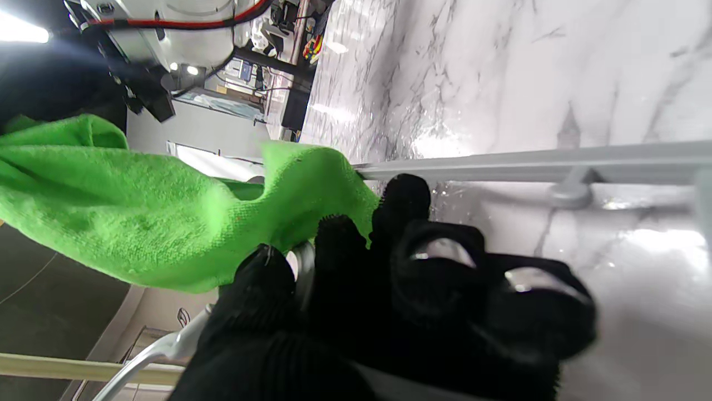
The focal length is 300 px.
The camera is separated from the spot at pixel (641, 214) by 11.0 cm.
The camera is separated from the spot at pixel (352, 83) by 48.3 cm.
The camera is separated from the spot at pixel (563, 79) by 14.8 cm.
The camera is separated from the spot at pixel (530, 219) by 15.3 cm.
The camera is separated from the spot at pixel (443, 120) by 23.7 cm.
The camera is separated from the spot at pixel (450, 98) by 23.2 cm.
